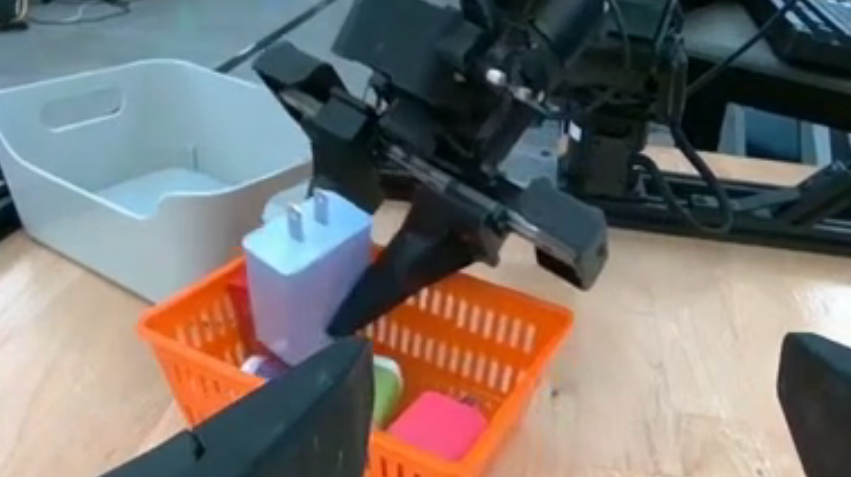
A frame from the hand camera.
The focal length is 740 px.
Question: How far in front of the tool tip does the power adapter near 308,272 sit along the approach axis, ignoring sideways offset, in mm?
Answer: 155

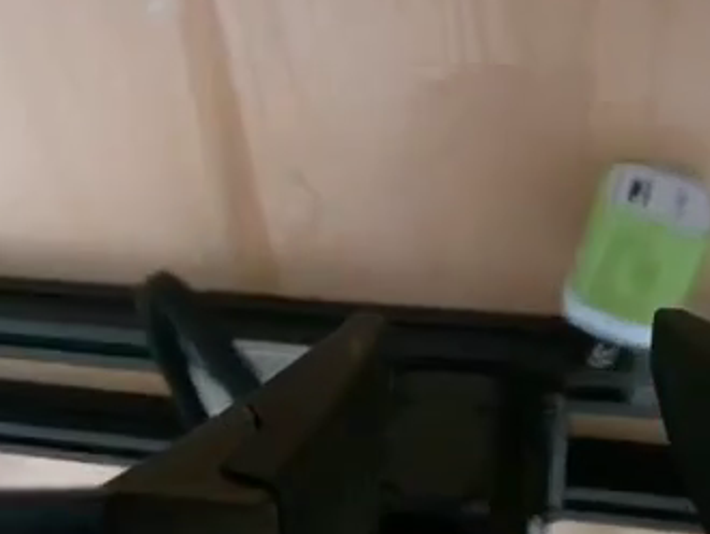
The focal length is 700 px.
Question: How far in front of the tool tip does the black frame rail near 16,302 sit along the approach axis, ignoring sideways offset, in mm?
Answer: 116

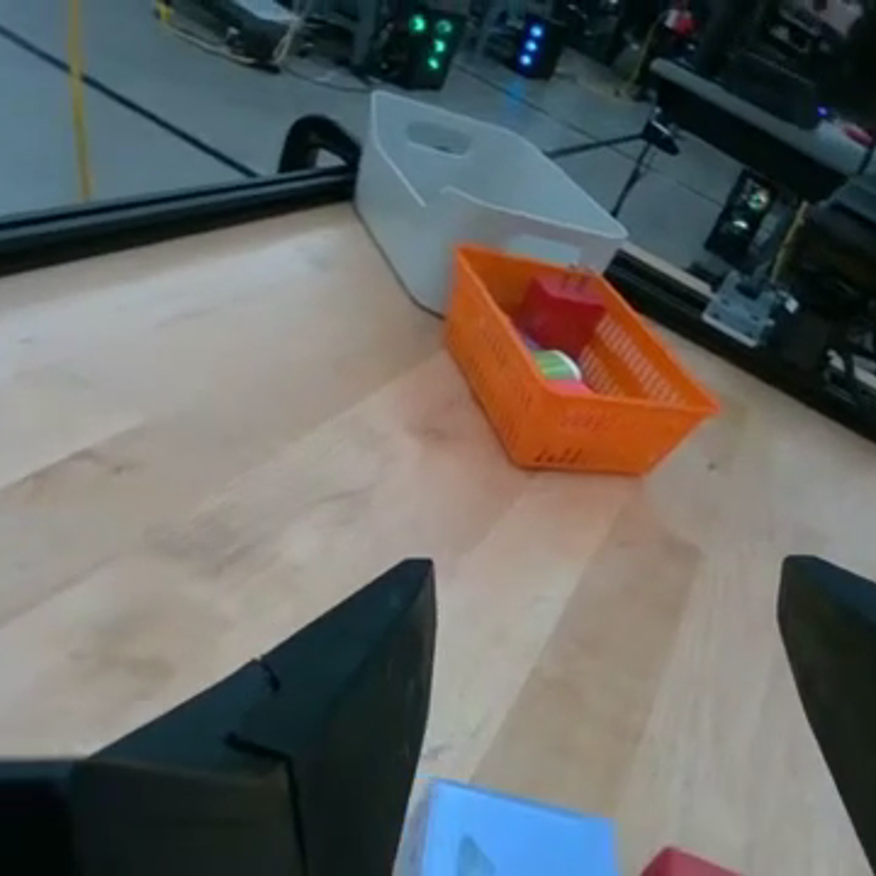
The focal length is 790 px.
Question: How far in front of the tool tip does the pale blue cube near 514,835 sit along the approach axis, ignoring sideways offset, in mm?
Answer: 67

